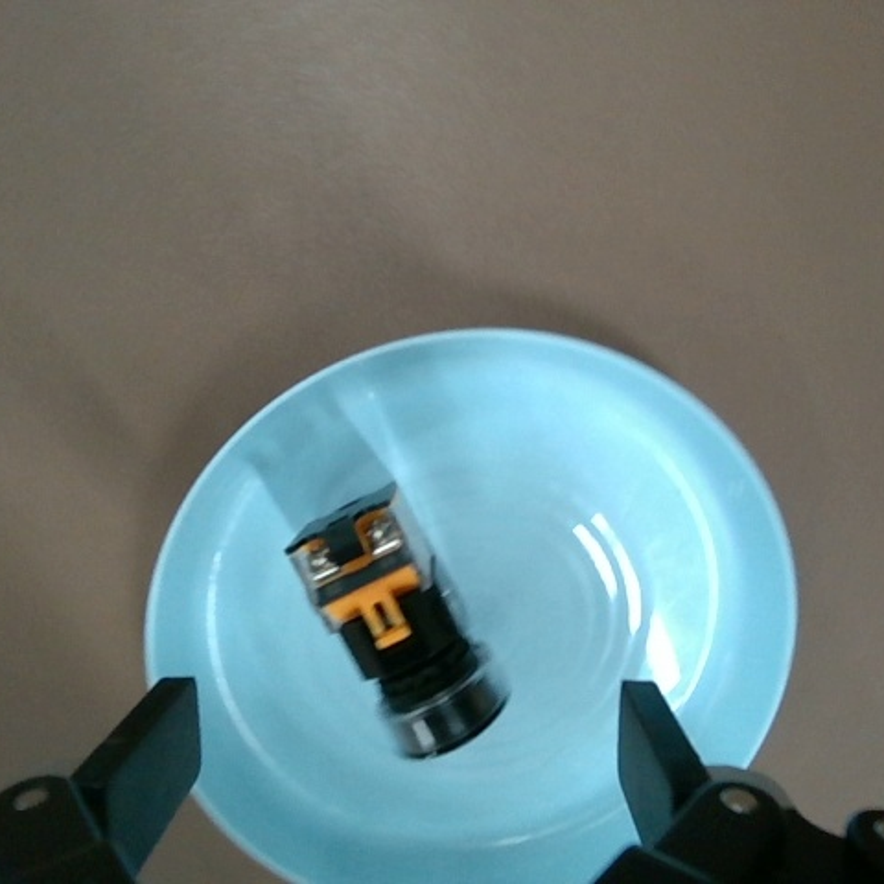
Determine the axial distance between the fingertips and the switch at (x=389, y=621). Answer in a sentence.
The along-axis distance from the fingertips to the switch at (x=389, y=621) works out to 0.7 in.

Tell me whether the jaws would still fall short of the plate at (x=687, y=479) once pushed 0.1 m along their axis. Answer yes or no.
No.

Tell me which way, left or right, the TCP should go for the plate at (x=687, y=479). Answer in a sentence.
With the gripper as reference, the plate at (x=687, y=479) sits to the right.

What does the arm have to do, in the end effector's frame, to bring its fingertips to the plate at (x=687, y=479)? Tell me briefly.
Shift 3.1 in right, 1.9 in up and 2.0 in forward.

